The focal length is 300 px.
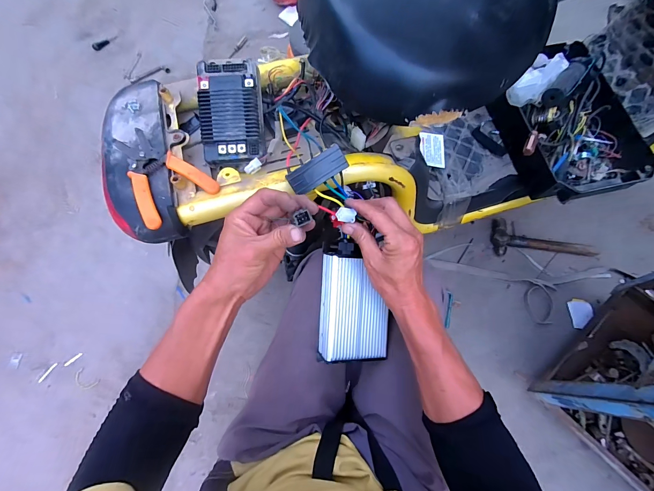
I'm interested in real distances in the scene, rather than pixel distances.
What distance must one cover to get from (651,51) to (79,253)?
1.547 m

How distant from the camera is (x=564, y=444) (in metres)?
0.757

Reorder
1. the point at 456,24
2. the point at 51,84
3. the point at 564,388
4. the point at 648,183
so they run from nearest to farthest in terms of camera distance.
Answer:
the point at 456,24 < the point at 564,388 < the point at 648,183 < the point at 51,84

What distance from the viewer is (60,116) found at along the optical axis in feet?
3.876

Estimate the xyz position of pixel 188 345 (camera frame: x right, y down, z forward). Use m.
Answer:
(-0.155, 0.112, 0.341)

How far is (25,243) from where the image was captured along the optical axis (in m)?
1.012

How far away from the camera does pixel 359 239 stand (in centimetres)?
38.0

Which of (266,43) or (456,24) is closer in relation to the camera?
(456,24)

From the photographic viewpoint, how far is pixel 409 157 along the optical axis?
1.556ft

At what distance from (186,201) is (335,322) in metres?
0.265

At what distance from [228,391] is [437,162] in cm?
81.9

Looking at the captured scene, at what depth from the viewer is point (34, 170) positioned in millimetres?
1114

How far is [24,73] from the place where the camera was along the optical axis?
1230 mm

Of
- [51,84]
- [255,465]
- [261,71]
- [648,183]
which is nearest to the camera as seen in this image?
[255,465]

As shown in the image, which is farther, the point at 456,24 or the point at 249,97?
the point at 249,97

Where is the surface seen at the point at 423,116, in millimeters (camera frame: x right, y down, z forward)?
(107, -144, 340)

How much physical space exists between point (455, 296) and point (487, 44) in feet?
2.347

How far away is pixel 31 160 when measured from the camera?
3.710 feet

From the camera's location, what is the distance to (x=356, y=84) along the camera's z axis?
1.106 ft

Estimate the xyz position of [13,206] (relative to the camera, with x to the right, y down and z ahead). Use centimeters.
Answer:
(-109.9, -13.8, 106.8)

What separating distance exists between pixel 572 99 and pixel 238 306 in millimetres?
729

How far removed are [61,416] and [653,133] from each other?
1612mm

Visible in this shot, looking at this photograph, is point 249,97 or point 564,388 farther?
point 564,388
